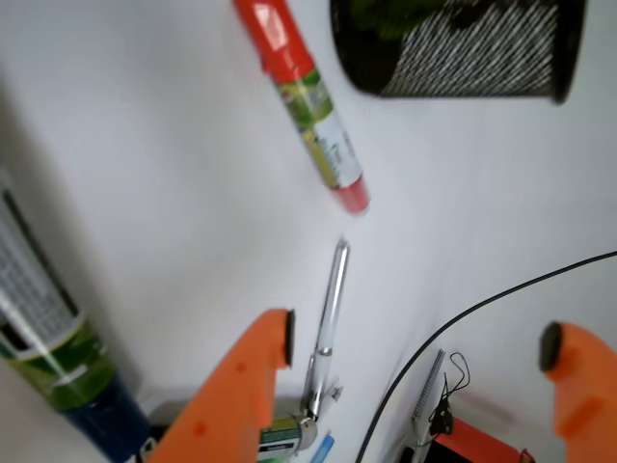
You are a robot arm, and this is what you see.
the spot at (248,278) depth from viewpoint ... 154 mm
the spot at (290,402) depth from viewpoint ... 218 mm
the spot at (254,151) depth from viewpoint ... 140 mm
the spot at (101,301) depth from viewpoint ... 103 mm
